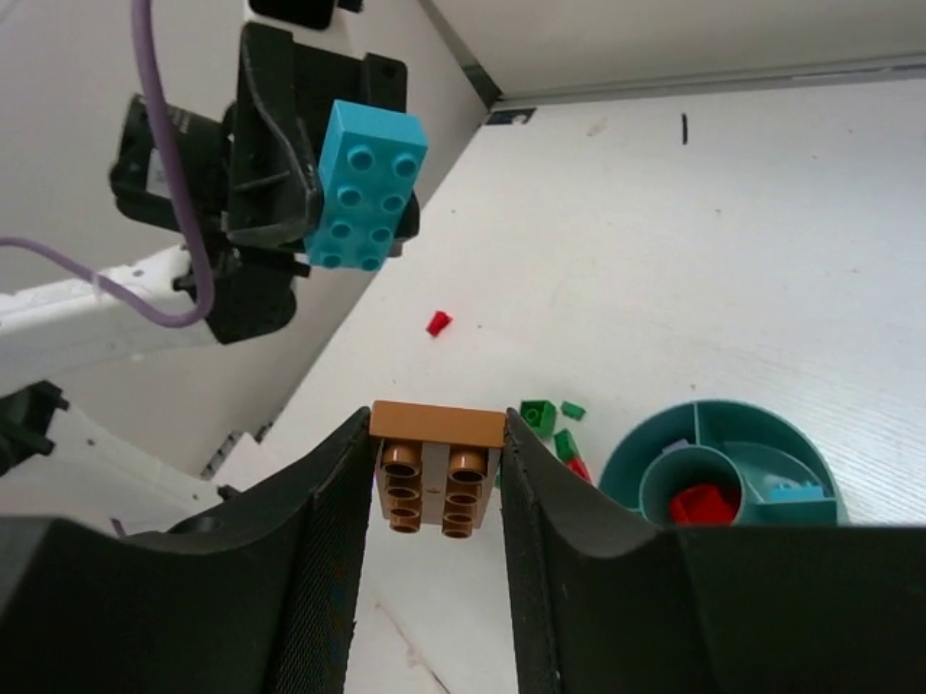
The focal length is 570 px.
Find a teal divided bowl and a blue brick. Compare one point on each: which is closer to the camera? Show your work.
Teal divided bowl: at (738, 447), depth ≈ 42.6 cm
Blue brick: at (374, 148), depth ≈ 19.7 cm
Compare the depths: 19.7 < 42.6
Closer to the camera: blue brick
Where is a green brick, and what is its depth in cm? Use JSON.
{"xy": [538, 412], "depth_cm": 56.6}
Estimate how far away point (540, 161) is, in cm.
81.8
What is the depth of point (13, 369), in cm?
39.1
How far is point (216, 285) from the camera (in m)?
0.36
